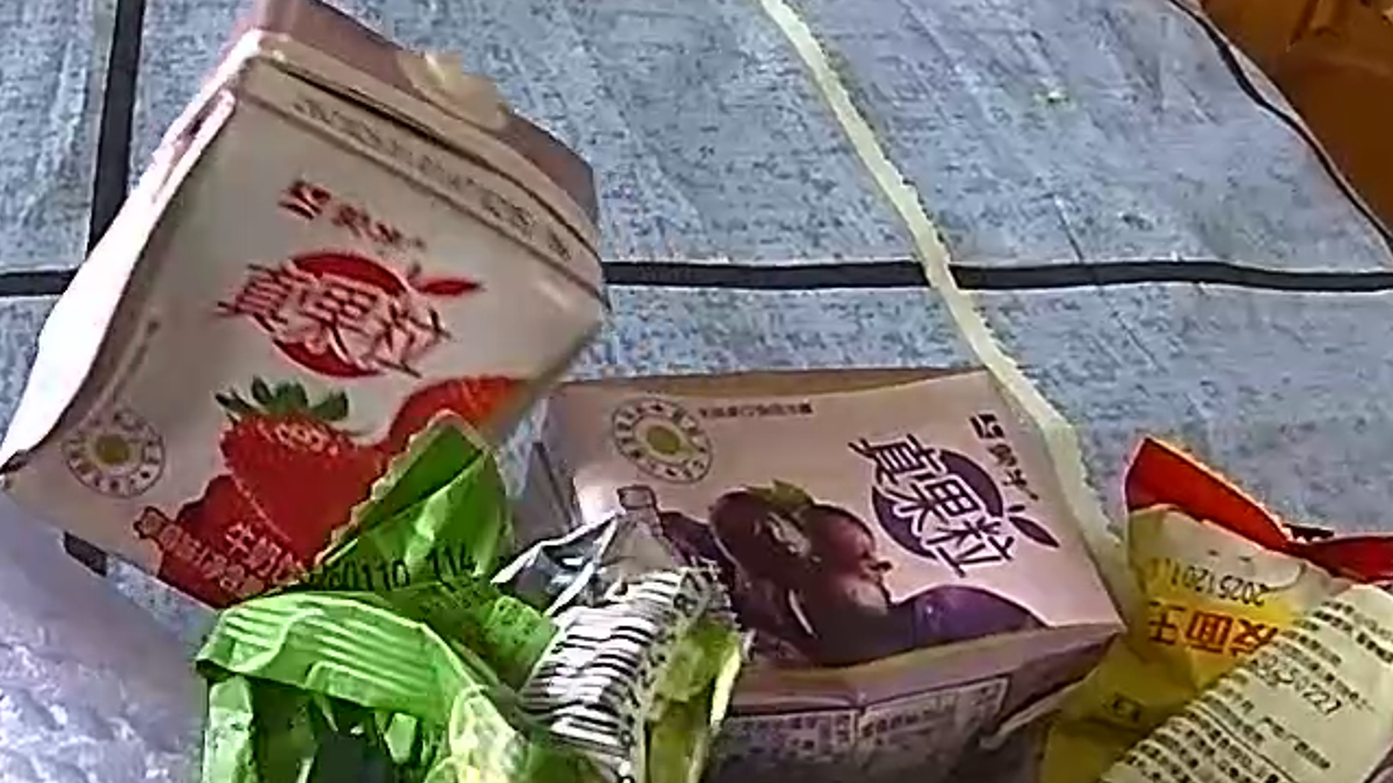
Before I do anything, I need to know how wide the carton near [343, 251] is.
~4.2 cm.
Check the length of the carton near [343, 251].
~7.0 cm.
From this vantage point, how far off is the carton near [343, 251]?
~14.0 cm.
